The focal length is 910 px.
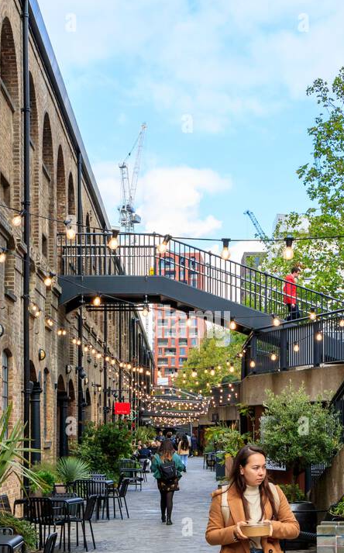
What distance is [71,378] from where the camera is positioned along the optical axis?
3044 cm

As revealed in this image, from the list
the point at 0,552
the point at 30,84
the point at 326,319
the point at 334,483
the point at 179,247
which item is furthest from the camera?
the point at 179,247

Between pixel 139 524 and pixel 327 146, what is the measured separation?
1281cm

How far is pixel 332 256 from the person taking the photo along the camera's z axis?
27.5 meters

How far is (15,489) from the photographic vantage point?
19331 mm

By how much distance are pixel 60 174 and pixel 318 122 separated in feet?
30.8

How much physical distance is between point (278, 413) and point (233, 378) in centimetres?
4885

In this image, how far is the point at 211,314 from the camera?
84.1 ft

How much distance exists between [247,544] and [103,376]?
37.8 meters

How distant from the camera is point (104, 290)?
88.3 feet

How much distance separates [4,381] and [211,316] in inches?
307

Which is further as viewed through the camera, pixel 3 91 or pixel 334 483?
pixel 3 91

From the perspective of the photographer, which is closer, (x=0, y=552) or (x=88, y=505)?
(x=0, y=552)

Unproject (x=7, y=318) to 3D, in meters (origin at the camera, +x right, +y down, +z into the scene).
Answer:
(-3.53, 0.90, 19.65)

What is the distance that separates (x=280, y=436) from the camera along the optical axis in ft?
50.1

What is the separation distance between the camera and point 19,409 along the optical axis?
67.7ft

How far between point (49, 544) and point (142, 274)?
18402 millimetres

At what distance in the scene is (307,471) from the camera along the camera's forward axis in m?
17.0

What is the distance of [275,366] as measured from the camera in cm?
2300

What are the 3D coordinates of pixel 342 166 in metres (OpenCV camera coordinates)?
(4.96, -3.19, 26.93)

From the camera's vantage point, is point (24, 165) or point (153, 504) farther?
point (153, 504)

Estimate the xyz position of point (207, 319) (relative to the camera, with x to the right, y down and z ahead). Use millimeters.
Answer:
(1072, 1297, 27704)

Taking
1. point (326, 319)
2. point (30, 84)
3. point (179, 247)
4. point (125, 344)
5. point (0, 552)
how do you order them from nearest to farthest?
point (0, 552) < point (326, 319) < point (30, 84) < point (179, 247) < point (125, 344)
